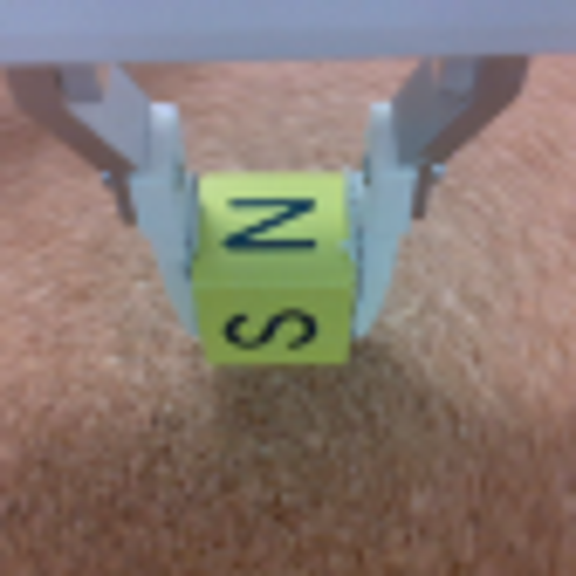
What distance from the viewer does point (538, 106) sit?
0.275 metres

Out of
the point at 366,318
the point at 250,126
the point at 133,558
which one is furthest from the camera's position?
the point at 250,126

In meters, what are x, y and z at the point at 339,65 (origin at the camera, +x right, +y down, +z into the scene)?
(0.018, -0.090, 0.289)

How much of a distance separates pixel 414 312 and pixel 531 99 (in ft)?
0.381

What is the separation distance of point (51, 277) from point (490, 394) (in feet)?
0.434

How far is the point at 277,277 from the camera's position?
169 mm

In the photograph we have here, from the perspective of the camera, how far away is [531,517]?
17.5 cm

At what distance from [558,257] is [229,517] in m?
0.129

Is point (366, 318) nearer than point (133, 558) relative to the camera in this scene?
No

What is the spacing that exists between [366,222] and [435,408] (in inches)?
2.32

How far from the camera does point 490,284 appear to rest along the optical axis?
21.9 cm

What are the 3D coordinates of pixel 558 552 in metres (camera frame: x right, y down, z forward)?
(0.061, 0.061, 0.170)

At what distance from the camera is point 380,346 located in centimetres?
20.5

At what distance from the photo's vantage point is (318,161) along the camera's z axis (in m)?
0.253

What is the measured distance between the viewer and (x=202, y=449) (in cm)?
18.4

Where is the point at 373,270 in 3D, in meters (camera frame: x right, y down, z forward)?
(0.019, -0.005, 0.178)

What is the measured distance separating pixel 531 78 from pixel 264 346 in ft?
0.555

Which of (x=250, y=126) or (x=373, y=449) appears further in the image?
(x=250, y=126)

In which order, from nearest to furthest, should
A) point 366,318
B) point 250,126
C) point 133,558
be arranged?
point 133,558 < point 366,318 < point 250,126

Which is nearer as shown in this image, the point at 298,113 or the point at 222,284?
the point at 222,284

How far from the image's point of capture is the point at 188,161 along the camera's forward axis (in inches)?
9.93

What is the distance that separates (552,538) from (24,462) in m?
0.129

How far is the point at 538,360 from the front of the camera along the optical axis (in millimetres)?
203
